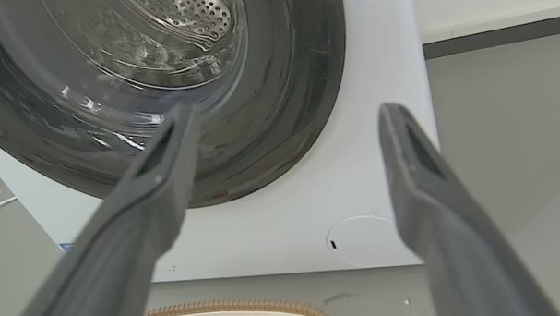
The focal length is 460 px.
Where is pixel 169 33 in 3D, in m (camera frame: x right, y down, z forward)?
(-0.134, -0.149, 0.531)

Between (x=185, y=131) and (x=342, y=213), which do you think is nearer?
(x=185, y=131)

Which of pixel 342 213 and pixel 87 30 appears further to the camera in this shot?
pixel 342 213

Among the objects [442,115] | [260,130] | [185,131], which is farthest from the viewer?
[442,115]

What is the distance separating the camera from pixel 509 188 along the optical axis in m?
0.753

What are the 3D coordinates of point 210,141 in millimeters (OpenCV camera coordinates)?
(-81, -20, 527)

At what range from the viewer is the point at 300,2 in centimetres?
38.5

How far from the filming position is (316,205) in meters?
0.615

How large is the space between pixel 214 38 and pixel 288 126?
145 mm

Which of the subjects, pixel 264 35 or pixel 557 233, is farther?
pixel 557 233

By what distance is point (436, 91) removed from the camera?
98.4 centimetres

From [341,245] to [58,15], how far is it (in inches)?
18.78

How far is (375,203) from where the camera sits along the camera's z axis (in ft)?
1.958

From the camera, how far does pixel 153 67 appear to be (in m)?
0.569

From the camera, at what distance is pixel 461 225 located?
79 mm

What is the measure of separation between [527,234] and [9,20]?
0.752m

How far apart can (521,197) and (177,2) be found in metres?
0.599

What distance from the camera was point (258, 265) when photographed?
72.6 centimetres

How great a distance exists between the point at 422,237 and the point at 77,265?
0.197 ft

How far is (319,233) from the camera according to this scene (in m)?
0.653

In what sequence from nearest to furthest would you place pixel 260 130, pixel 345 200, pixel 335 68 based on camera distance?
pixel 335 68 → pixel 260 130 → pixel 345 200

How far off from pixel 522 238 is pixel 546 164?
0.527ft

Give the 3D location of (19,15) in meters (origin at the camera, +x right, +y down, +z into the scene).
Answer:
(-0.311, -0.169, 0.522)
